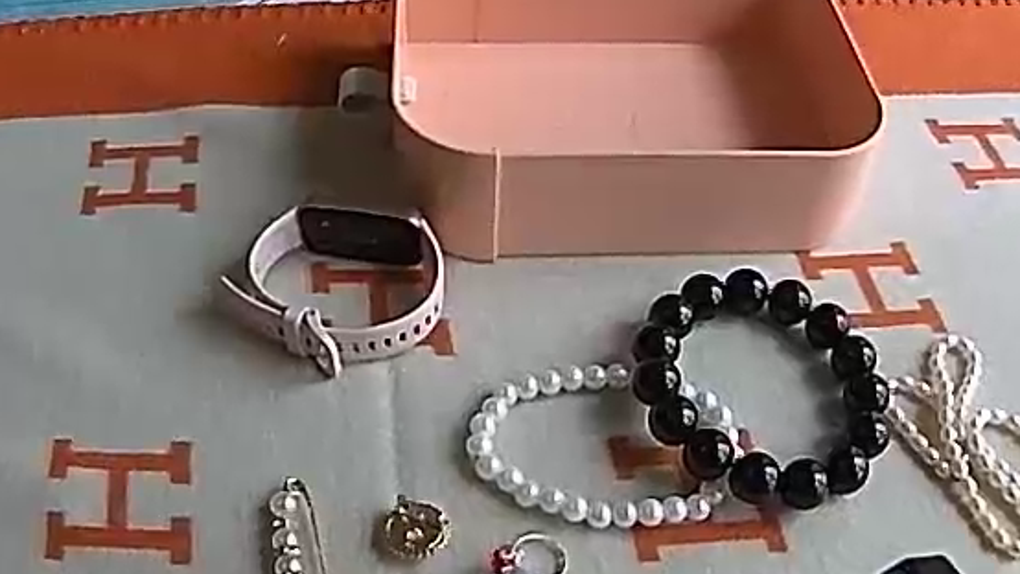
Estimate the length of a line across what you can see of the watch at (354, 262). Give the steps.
Physical span ≈ 5.9 cm
Edge pixels: (294, 354), (389, 211)
Span in pixels = √((389 − 294)² + (354 − 211)²) = 172 px
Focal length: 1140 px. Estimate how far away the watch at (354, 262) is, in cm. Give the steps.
Distance = focal length × physical span / span in pixels = 1140 × 5.9 / 172 = 39.1 cm
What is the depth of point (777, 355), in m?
0.36
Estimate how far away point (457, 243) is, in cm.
39.6
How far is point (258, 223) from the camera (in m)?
0.42
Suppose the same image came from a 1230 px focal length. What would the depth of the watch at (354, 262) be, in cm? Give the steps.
Distance = focal length × physical span / span in pixels = 1230 × 5.9 / 172 = 42.2 cm
